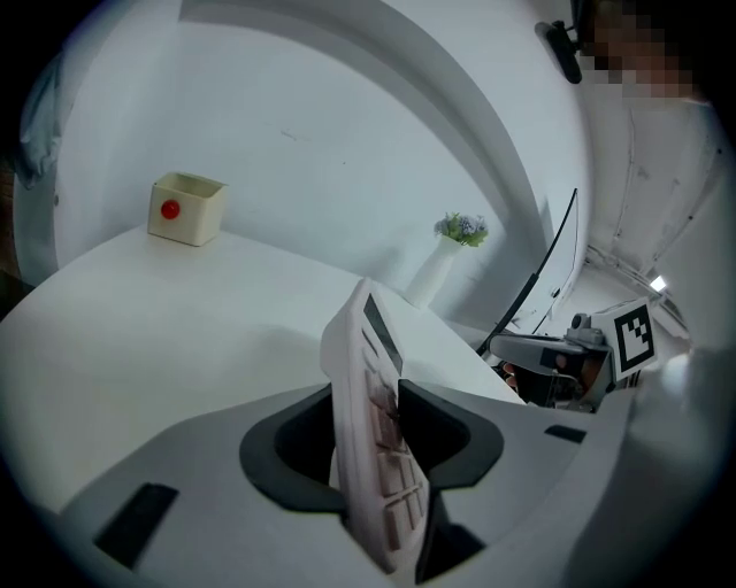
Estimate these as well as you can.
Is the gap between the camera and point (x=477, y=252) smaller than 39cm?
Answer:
no
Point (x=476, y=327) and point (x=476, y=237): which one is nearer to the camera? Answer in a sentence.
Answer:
I'd say point (x=476, y=237).
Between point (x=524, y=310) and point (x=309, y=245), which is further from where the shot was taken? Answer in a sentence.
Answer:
My answer is point (x=524, y=310).
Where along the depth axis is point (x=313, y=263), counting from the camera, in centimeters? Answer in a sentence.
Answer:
The depth is 43.9cm.
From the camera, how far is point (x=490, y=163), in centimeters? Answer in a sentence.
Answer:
The camera is 58.8cm from point (x=490, y=163).
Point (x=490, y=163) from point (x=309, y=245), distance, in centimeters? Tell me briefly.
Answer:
About 87.8cm, straight-line.
